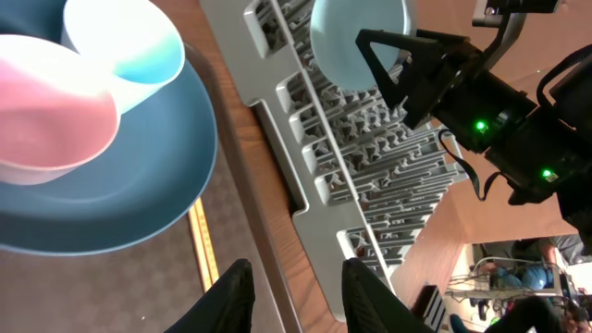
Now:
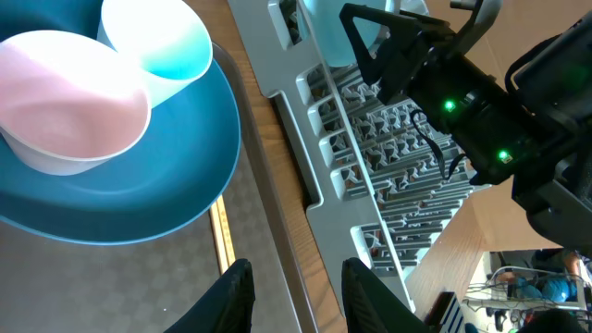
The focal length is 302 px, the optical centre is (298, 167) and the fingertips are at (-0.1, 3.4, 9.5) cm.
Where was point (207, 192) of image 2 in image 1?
[184, 197]
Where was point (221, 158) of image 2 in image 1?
[197, 162]
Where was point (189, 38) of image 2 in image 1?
[159, 40]
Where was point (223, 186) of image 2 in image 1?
[200, 189]
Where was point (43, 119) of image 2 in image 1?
[5, 128]
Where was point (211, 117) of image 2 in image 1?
[186, 121]
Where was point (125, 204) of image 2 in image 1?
[96, 213]
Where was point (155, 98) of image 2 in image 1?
[126, 103]
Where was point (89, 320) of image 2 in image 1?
[65, 331]
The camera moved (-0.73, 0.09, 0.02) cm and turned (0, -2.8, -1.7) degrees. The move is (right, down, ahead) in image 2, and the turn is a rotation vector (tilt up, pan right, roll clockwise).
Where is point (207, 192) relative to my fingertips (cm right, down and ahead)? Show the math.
Same point in image 1: (184, 197)
Lens distortion: small
Corrected for the turn = (184, 197) rotated by (0, 2.8, 1.7) degrees = (200, 193)
Disparity in x = 200 - 207 = -7 px, too small to triangulate
Depth ≈ 25.5 cm
Right of the camera = (x - centre x) · depth / focal length = (207 - 298) · 25.5 / 302 = -7.7 cm
Down from the camera = (y - centre y) · depth / focal length = (192 - 167) · 25.5 / 302 = 2.1 cm
Offset = (right, down, depth) - fingertips = (-7.7, 2.1, 25.5) - (-0.1, 3.4, 9.5) = (-7.6, -1.3, 16.0) cm
Would closing now pinch that exact spot? no
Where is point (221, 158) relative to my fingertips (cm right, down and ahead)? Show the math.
Same point in image 1: (197, 162)
Lens distortion: small
Corrected for the turn = (197, 162) rotated by (0, 2.8, 1.7) degrees = (213, 159)
Disparity in x = 213 - 221 = -8 px, too small to triangulate
Depth ≈ 27.7 cm
Right of the camera = (x - centre x) · depth / focal length = (221 - 298) · 27.7 / 302 = -7.1 cm
Down from the camera = (y - centre y) · depth / focal length = (158 - 167) · 27.7 / 302 = -0.8 cm
Offset = (right, down, depth) - fingertips = (-7.1, -0.8, 27.7) - (-0.1, 3.4, 9.5) = (-7.0, -4.2, 18.2) cm
Would closing now pinch that exact spot? no
